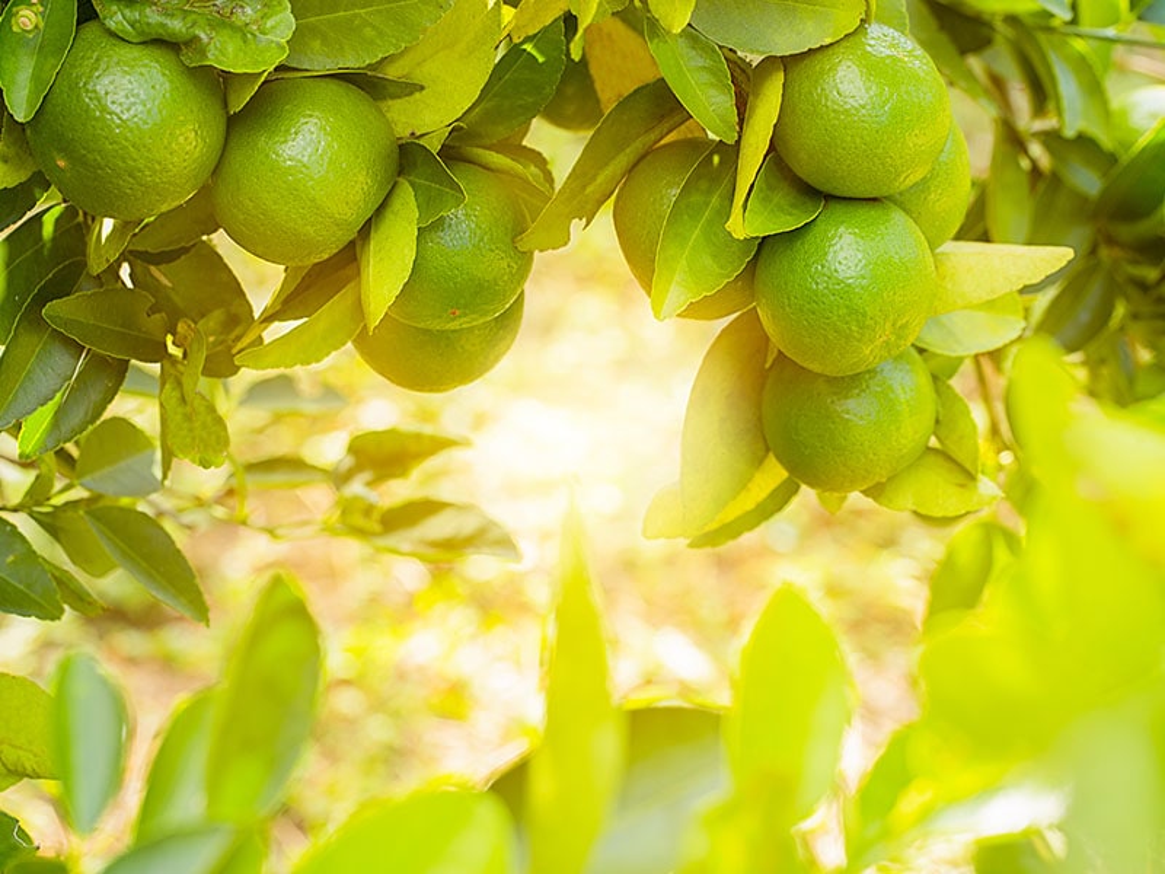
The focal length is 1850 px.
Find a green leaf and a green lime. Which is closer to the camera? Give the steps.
Green leaf: at (265, 707), depth ≈ 44.2 cm
Green lime: at (127, 126), depth ≈ 55.3 cm
Comparison: 44.2 < 55.3
Closer: green leaf
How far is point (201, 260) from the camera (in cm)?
65.2
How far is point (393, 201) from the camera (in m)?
0.597
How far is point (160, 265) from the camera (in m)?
0.653
